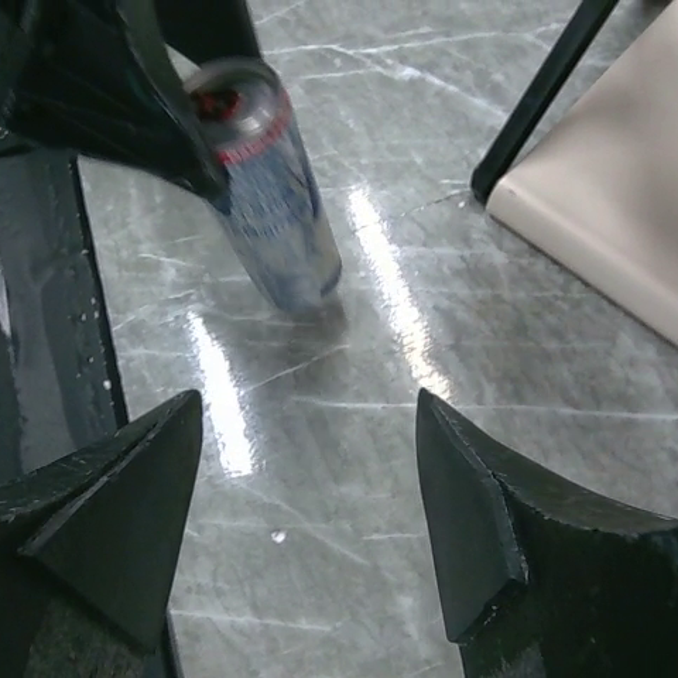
What lateral correction lines the TCP up with the can?
Answer: 0.8 inches to the left
How far away along the pointing direction is the can from the gripper fingertips?
Answer: approximately 4.8 inches
